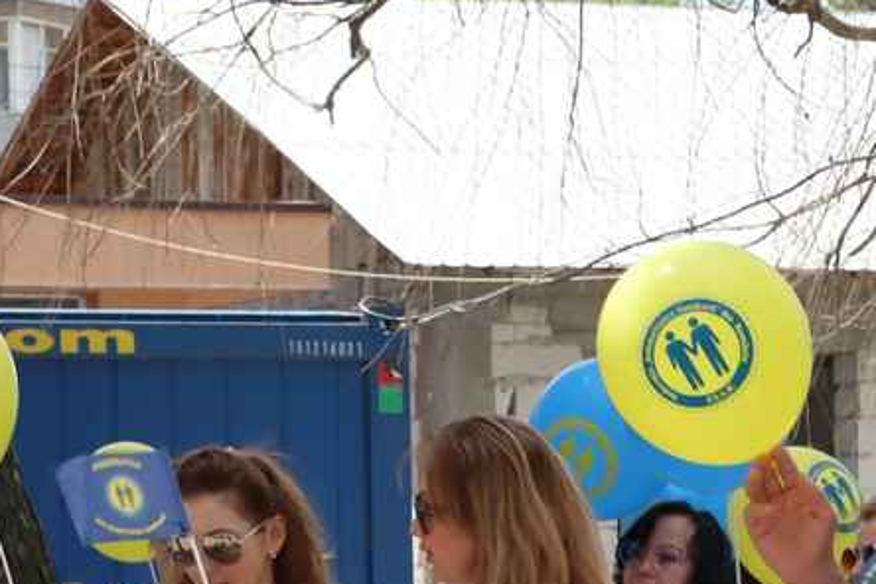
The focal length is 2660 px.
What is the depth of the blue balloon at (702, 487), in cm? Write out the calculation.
Edge pixels: (669, 467), (738, 494)
Actual span ≈ 18.9 cm
Span in pixels = √((738 − 669)² + (494 − 467)²) = 74 px
Depth = focal length × actual span ÷ span in pixels = 2660 × 18.9 ÷ 74 = 679.4 cm
